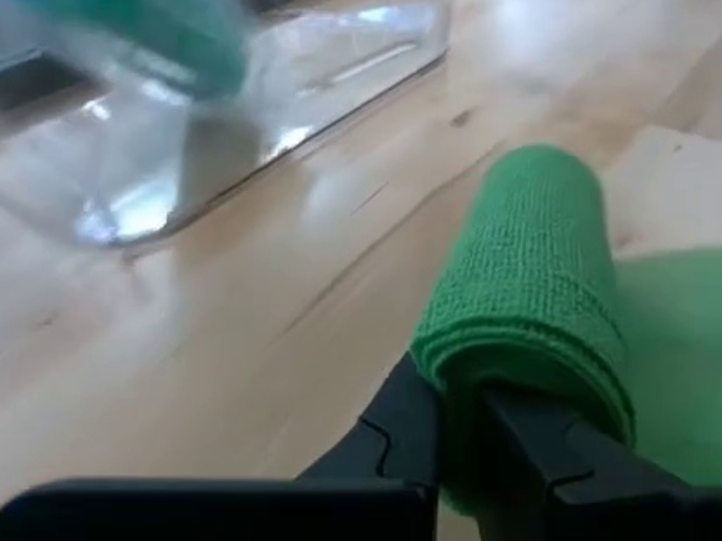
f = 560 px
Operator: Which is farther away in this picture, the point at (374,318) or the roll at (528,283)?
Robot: The point at (374,318) is further away.
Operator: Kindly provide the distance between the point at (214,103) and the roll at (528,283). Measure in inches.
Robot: It comes to 7.4 inches.
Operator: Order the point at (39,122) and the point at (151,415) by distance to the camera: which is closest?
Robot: That's the point at (151,415).
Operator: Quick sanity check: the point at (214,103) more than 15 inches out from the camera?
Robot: no
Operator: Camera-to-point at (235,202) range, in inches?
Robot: Somewhere near 9.1 inches.
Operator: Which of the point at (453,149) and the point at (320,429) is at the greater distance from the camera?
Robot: The point at (453,149) is deeper.
